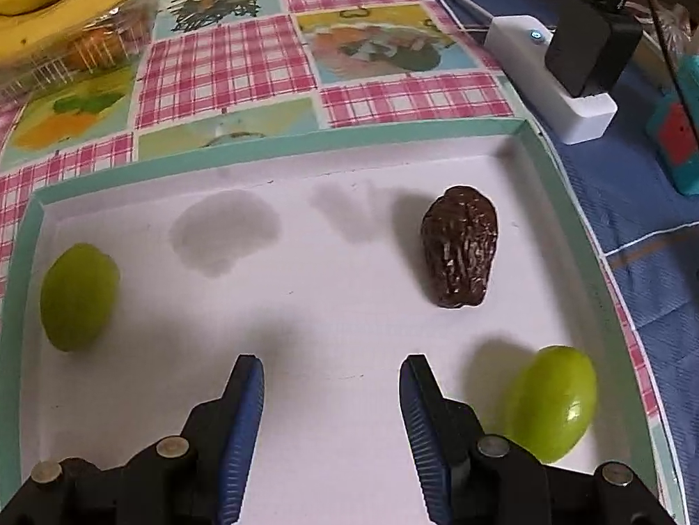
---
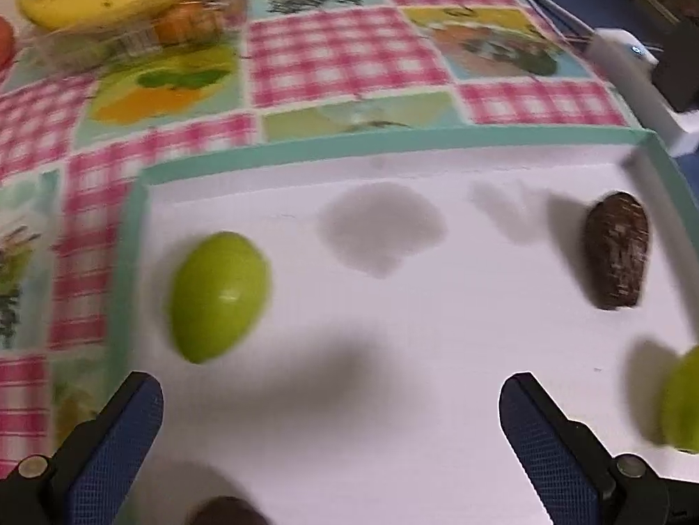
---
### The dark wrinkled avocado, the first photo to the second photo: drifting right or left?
right

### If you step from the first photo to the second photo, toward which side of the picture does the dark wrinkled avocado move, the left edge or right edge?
right edge

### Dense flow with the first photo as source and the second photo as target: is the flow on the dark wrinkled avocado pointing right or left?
right

